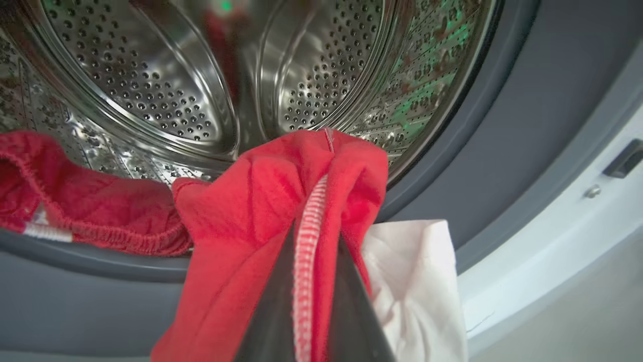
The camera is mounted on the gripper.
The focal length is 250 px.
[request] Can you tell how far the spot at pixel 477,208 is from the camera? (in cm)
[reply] 11.5
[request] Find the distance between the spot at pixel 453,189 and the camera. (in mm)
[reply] 128
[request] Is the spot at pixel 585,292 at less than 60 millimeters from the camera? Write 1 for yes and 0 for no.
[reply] 0
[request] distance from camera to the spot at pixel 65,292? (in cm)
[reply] 11.9
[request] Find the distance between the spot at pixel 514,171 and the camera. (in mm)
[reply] 102
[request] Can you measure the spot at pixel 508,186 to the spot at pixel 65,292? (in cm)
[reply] 22.1
